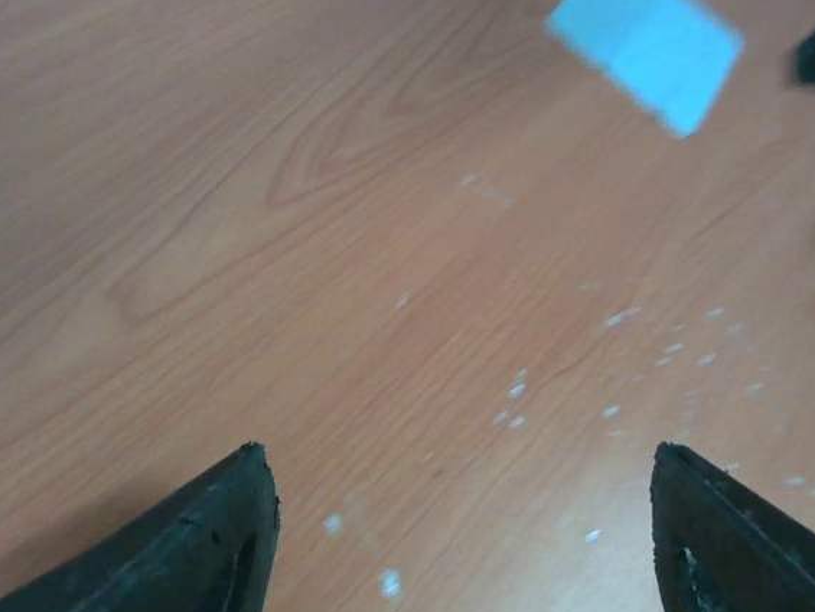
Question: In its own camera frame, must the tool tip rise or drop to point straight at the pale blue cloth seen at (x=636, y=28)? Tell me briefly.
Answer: Should be up.

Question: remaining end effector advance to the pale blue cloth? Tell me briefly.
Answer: Estimated 41.7cm.

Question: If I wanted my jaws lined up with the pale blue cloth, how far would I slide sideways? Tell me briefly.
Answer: Maybe 13.9cm to the right.

